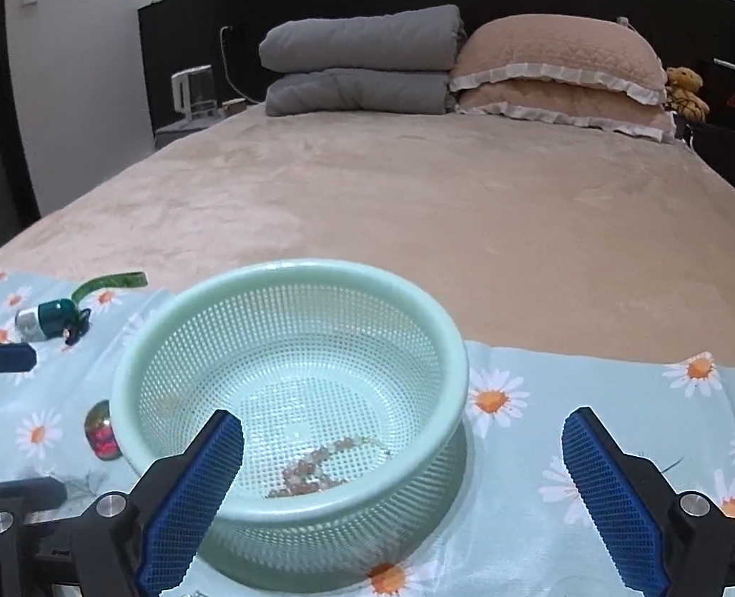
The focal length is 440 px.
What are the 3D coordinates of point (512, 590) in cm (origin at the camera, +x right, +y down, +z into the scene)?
(7.4, 15.5, 18.6)

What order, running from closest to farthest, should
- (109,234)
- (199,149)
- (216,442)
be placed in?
(216,442) < (109,234) < (199,149)

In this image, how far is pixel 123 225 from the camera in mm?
637

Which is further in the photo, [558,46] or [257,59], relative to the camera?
[257,59]

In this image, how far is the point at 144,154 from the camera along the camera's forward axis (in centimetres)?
207.6

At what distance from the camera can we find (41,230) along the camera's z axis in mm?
680

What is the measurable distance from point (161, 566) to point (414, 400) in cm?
24.4

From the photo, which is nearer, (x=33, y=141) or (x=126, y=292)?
(x=126, y=292)

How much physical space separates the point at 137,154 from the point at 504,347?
2298mm

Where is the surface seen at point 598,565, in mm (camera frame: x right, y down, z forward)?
(125, 149, 186)

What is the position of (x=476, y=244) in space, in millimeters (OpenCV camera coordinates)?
(126, -63, 496)

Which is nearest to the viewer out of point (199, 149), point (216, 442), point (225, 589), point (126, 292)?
point (216, 442)

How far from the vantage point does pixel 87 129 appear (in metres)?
1.68

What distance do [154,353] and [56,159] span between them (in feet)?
6.32

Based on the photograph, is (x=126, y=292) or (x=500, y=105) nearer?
(x=126, y=292)

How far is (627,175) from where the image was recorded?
719 millimetres

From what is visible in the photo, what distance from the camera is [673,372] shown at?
0.958ft

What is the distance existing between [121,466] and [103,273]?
323mm

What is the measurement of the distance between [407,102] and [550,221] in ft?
2.75

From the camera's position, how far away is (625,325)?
354 mm

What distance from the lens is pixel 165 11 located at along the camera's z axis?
66.60 inches

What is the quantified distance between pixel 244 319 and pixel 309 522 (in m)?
0.20

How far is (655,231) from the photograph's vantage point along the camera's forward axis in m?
0.51
